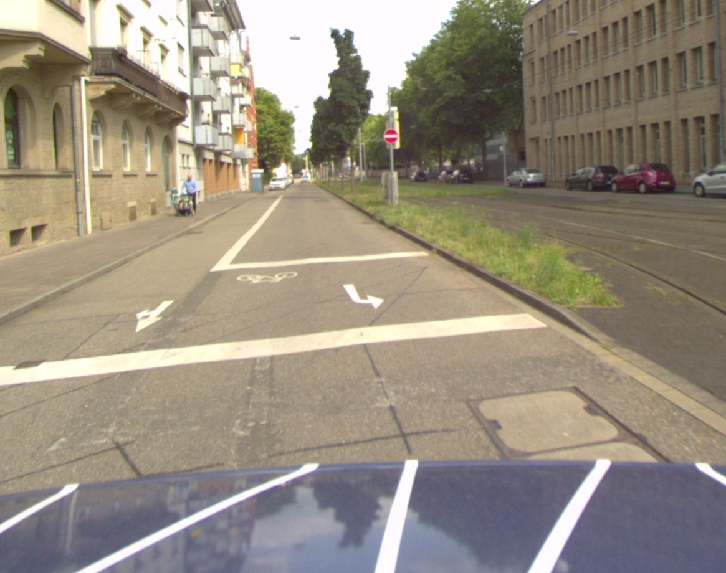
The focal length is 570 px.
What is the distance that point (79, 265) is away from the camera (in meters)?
12.0

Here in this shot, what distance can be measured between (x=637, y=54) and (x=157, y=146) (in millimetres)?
27022

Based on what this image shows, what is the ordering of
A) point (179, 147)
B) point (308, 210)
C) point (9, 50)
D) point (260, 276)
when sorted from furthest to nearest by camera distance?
point (179, 147)
point (308, 210)
point (9, 50)
point (260, 276)

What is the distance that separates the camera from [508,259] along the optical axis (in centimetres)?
896

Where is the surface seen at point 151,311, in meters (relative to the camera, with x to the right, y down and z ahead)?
(-2.74, 0.26, 7.94)

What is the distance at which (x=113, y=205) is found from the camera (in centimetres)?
1914

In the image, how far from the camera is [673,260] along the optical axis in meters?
8.60

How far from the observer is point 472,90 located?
169 feet

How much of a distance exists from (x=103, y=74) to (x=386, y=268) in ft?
39.4

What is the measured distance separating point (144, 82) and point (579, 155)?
30683mm

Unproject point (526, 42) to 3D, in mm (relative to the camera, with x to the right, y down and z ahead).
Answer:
(14581, -21397, 46147)

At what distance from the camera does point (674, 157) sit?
28637 millimetres

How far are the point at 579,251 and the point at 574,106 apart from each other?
110ft

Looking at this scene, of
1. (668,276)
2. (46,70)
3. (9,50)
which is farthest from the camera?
(46,70)

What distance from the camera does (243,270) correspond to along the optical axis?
1051cm

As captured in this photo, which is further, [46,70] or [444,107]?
[444,107]

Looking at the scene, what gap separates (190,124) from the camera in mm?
31636

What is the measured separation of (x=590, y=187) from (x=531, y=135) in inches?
780

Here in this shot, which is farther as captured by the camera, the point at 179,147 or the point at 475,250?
the point at 179,147

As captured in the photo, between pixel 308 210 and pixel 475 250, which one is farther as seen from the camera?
pixel 308 210

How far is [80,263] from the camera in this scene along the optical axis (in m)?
12.3

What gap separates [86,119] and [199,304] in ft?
38.3

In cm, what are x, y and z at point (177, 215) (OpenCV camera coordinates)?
(-764, -309, 2449)
